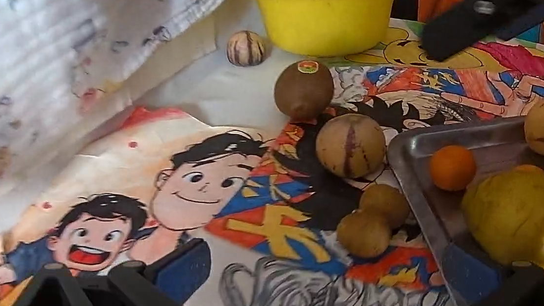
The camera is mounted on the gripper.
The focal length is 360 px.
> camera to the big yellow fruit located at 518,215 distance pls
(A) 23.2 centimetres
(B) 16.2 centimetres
B
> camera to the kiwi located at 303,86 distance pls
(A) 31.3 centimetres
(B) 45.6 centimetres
A
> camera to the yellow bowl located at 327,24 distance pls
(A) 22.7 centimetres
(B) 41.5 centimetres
B
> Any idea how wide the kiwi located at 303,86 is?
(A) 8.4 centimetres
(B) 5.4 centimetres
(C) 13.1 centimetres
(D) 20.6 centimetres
B
